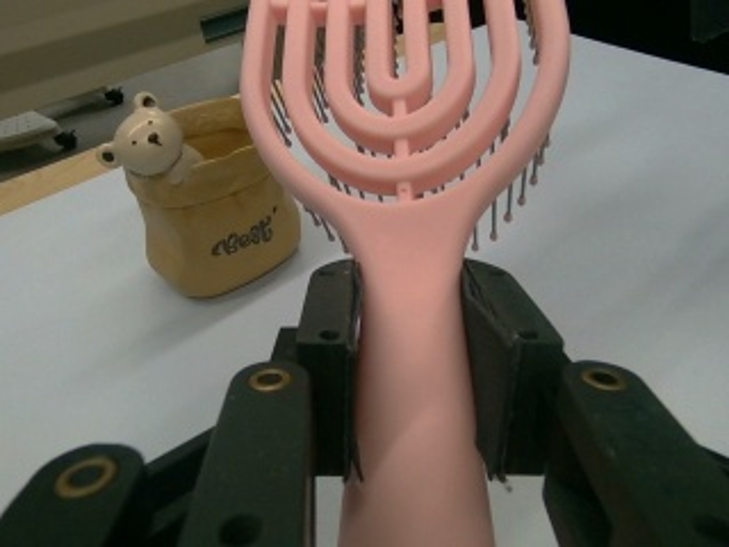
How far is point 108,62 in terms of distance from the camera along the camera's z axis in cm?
127.8

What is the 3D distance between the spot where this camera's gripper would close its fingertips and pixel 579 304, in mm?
165

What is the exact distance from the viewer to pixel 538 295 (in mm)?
251

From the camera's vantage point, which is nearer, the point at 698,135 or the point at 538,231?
the point at 538,231

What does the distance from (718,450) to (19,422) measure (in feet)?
0.957

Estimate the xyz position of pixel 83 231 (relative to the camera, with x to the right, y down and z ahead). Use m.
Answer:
(-0.184, -0.028, 0.319)

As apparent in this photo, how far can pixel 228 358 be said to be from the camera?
236 millimetres

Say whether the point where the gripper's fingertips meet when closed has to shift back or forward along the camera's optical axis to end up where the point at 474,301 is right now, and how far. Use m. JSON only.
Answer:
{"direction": "back", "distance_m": 0.032}

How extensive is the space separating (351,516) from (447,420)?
0.022 meters

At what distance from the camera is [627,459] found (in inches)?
1.91

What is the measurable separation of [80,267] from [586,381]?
30.5 centimetres

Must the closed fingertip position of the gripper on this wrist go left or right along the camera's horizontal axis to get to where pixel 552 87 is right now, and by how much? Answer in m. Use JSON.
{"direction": "right", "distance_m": 0.028}

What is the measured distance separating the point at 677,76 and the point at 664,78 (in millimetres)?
12

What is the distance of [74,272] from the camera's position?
29.0 cm

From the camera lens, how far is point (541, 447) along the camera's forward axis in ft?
0.224

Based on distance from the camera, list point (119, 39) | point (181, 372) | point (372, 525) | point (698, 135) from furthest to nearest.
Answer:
point (119, 39), point (698, 135), point (181, 372), point (372, 525)

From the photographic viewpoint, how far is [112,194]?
1.140 ft

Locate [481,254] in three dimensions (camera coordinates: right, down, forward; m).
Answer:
(0.065, -0.011, 0.276)

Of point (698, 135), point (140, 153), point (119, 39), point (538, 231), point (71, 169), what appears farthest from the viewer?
point (119, 39)

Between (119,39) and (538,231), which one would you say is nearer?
(538,231)

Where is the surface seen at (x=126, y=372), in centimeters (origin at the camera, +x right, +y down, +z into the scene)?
(-11.4, 4.8, 23.4)

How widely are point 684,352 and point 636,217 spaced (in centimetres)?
9.7

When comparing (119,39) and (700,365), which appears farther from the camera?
(119,39)

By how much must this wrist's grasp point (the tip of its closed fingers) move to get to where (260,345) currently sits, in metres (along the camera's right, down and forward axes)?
(-0.058, 0.027, 0.127)

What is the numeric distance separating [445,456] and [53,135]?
1.952 metres

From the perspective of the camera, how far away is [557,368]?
6.6cm

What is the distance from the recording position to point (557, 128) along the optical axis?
14.45 inches
